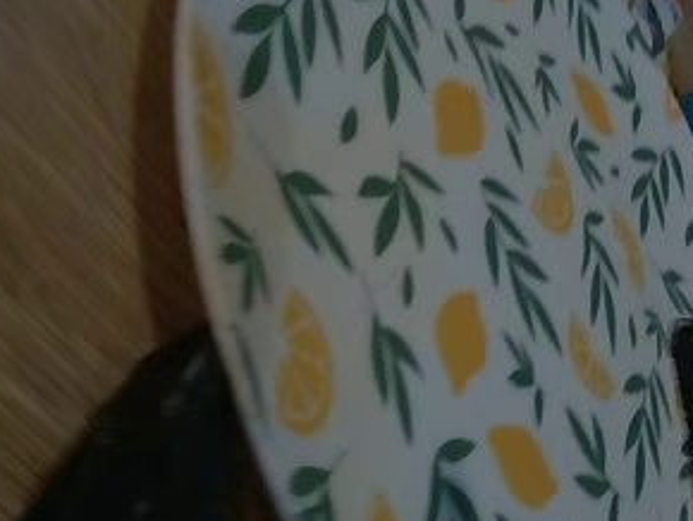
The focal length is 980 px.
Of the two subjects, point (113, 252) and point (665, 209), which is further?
point (665, 209)

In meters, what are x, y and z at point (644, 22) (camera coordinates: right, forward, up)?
(0.090, 0.288, 0.072)

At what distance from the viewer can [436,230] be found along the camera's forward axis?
171 millimetres

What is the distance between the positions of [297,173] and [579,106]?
0.11 meters

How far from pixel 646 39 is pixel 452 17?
3.65 inches

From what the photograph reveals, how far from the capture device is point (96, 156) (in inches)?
4.65

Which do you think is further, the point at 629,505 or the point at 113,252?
the point at 629,505

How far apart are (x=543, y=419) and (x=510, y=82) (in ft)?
0.25

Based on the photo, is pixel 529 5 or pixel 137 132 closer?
pixel 137 132

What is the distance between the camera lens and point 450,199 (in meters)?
0.18

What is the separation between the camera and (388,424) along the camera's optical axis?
0.476 ft

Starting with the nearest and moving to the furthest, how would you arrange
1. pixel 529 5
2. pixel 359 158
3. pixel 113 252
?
1. pixel 113 252
2. pixel 359 158
3. pixel 529 5

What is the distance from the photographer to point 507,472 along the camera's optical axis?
0.17 m

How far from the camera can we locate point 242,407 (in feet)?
0.36

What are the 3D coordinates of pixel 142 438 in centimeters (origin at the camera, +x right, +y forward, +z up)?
(-1.9, 9.1, -1.7)

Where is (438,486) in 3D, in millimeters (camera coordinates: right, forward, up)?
(14, 144, -34)

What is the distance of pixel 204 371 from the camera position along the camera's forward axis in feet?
0.35

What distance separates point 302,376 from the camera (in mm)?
127

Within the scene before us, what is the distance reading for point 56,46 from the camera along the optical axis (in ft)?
0.39

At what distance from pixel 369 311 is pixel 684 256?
5.36 inches

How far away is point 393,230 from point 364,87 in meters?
0.03

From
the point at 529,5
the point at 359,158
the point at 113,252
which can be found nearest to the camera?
the point at 113,252

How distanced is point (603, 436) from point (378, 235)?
0.226 ft
